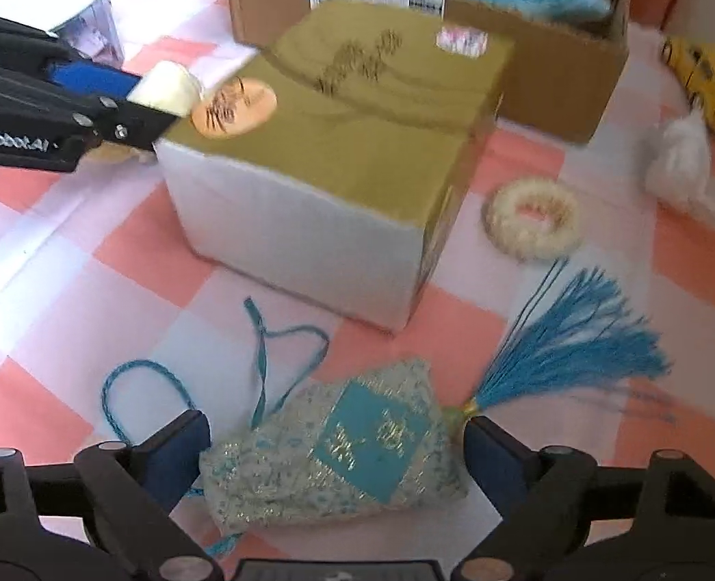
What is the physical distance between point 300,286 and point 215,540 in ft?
0.30

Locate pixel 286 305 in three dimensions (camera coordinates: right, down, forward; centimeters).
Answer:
(-2.7, 0.6, 19.0)

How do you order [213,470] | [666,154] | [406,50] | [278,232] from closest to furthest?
[213,470]
[278,232]
[406,50]
[666,154]

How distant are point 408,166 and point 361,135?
1.9cm

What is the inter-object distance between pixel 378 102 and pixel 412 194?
4.3 cm

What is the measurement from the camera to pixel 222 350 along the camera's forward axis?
0.18 m

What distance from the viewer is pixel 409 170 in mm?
149

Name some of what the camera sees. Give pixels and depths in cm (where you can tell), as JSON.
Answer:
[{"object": "cream ring", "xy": [534, 217]}, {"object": "yellow toy car", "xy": [711, 81], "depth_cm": 26.9}, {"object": "cloth", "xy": [167, 87], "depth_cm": 20.1}, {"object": "blue tassel", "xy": [574, 335], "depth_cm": 18.6}]

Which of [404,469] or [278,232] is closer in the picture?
[404,469]

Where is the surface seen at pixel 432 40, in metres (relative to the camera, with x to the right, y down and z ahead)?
(0.032, -0.104, 0.192)

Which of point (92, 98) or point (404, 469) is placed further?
point (92, 98)

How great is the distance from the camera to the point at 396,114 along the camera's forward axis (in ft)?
0.53

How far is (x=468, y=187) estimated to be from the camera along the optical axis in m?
0.21

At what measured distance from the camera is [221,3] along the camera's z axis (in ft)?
1.11

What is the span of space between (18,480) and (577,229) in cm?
21.3

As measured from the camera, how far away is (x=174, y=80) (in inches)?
8.02

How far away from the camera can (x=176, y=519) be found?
0.14m

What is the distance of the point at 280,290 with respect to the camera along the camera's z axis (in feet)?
0.64
